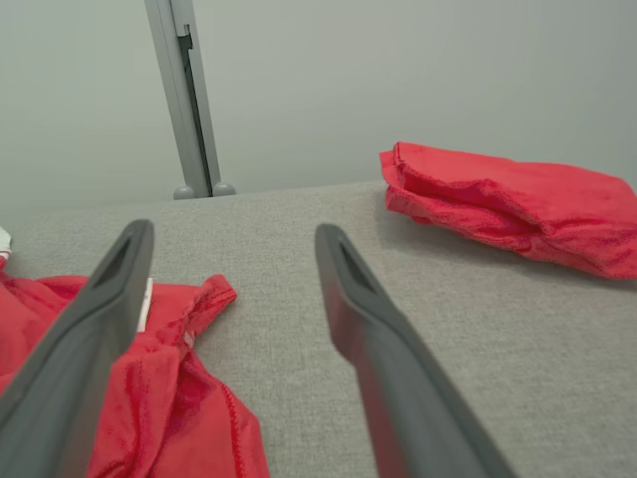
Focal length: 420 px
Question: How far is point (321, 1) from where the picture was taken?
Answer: 54.5 centimetres, roughly.

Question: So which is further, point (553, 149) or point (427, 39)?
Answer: It would be point (553, 149).

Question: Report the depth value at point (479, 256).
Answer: Approximately 30.0 centimetres.

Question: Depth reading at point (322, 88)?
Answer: Approximately 61.0 centimetres.

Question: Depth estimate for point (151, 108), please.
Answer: 59.3 centimetres or so.

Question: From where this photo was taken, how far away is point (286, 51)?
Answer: Point (286, 51) sits about 57.5 centimetres away.

